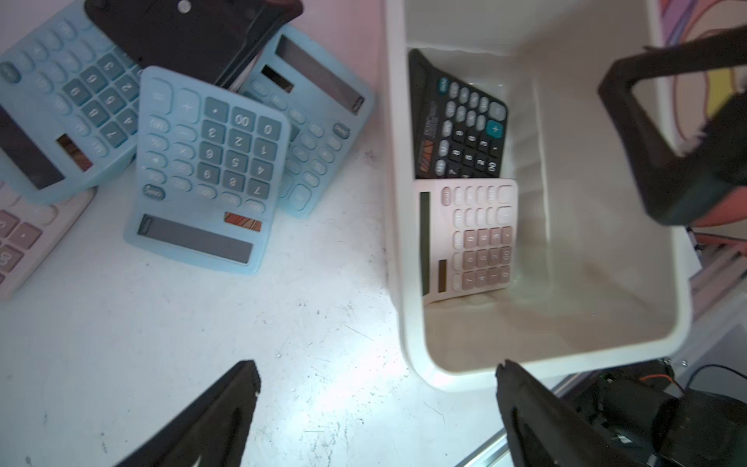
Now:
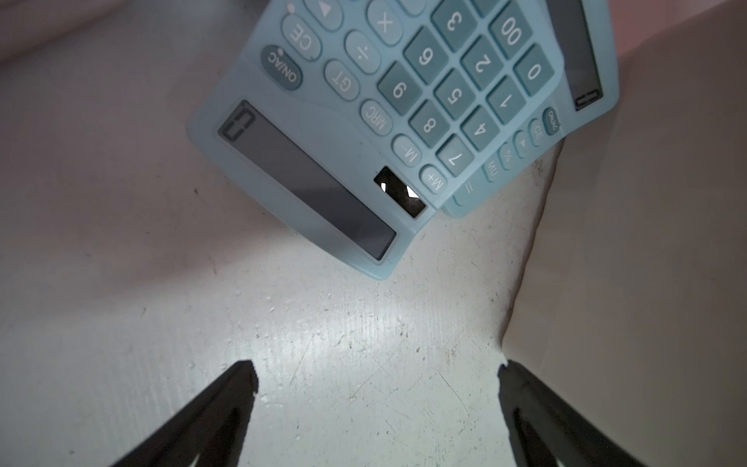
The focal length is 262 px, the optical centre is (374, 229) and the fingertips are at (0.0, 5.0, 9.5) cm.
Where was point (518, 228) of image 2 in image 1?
[371, 203]
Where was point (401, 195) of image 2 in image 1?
[244, 222]
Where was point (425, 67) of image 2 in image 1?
[212, 157]
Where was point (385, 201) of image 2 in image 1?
[236, 229]
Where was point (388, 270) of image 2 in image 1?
[254, 266]
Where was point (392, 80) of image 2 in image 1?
[202, 171]
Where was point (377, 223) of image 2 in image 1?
[238, 243]
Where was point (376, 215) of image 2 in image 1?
[236, 239]
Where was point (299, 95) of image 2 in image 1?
[166, 200]
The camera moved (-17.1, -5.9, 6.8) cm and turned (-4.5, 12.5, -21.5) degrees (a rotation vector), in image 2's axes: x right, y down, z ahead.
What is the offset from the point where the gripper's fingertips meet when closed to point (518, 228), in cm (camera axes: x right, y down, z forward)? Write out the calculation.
Match in image 1: (371, 203)
Lens distortion: small
Corrected for the turn = (371, 203) rotated by (4.5, -12.5, 21.5) degrees = (328, 171)
Shift in x = 328 - 518 = -190 px
Pixels from centre = 328 - 374 = -46 px
Depth = (focal length · move right - pixels from centre · move ahead) / shift = (262 · (-17.1) - (-46) · 6.8) / (-190) = (-4480.2 - (-312.8)) / (-190) = -4167.4 / (-190) = 21.9 cm
Right of the camera = (x - centre x) · depth / focal length = (518 - 374) · 21.9 / 262 = 12.0 cm
Down from the camera = (y - centre y) · depth / focal length = (228 - 229) · 21.9 / 262 = -0.1 cm
From the fingertips = (right, down, depth) - fingertips = (12.0, -0.1, 21.9) - (0.0, 5.0, 9.5) = (12.0, -5.1, 12.4) cm
Between the fingers? no
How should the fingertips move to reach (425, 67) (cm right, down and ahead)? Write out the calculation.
Match in image 1: (212, 157)
Lens distortion: small
Corrected for the turn = (212, 157) rotated by (4.5, -12.5, 21.5) degrees = (166, 41)
Shift in x = 166 - 425 = -259 px
Pixels from centre = 166 - 374 = -208 px
Depth = (focal length · move right - pixels from centre · move ahead) / shift = (262 · (-17.1) - (-208) · 6.8) / (-259) = (-4480.2 - (-1414.4)) / (-259) = -3065.8 / (-259) = 11.8 cm
Right of the camera ≈ 2.3 cm
Down from the camera ≈ -6.8 cm
From the fingertips = (right, down, depth) - fingertips = (2.3, -6.8, 11.8) - (0.0, 5.0, 9.5) = (2.3, -11.8, 2.3) cm
Between the fingers? no
